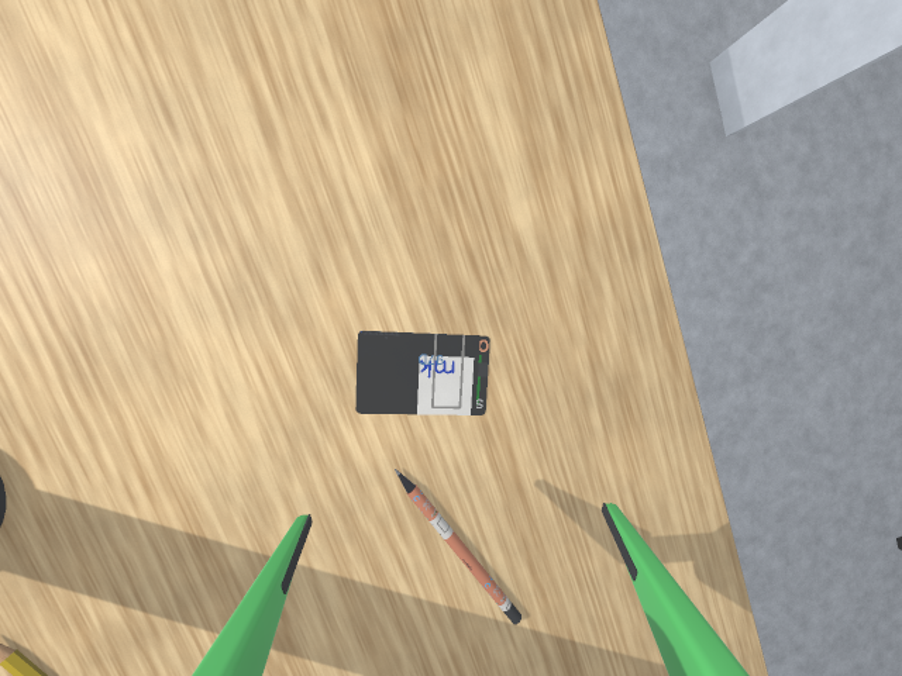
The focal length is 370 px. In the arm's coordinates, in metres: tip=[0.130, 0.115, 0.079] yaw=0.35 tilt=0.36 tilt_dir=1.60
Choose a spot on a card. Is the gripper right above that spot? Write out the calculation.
Card: pixel (422, 373)
Where the gripper would land: (433, 421)
Gap right in the picture ≈ -0.007 m
Gap up in the picture ≈ 0.033 m
Picture right, in the arm's axes = (cos(yaw), sin(yaw)) = (cos(0.35), sin(0.35)) = (0.939, 0.343)
Picture up, in the arm's axes = (-sin(yaw), cos(yaw)) = (-0.343, 0.939)
Move = gap right · picture right + gap up · picture up = -0.007 · (0.939, 0.343) + 0.033 · (-0.343, 0.939) = (-0.018, 0.029) m
Goal = tip + move = (0.130, 0.115) + (-0.018, 0.029) = (0.112, 0.144) m
Distance to move = √((-0.018)² + 0.029²) = 0.034 m
Lined up (within 0.02 m)? 0.034 ≥ 0.02, so no
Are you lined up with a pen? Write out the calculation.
Pen: pixel (460, 548)
Where the gripper would land: (433, 421)
Gap right in the picture ≈ 0.013 m
Gap up in the picture ≈ -0.086 m
Picture right, in the arm's axes = (cos(yaw), sin(yaw)) = (cos(0.35), sin(0.35)) = (0.939, 0.343)
Picture up, in the arm's axes = (-sin(yaw), cos(yaw)) = (-0.343, 0.939)
Move = gap right · picture right + gap up · picture up = 0.013 · (0.939, 0.343) + (-0.086) · (-0.343, 0.939) = (0.042, -0.076) m
Goal = tip + move = (0.130, 0.115) + (0.042, -0.076) = (0.172, 0.039) m
Distance to move = √(0.042² + (-0.076)²) = 0.087 m
Lined up (within 0.02 m)? 0.087 ≥ 0.02, so no
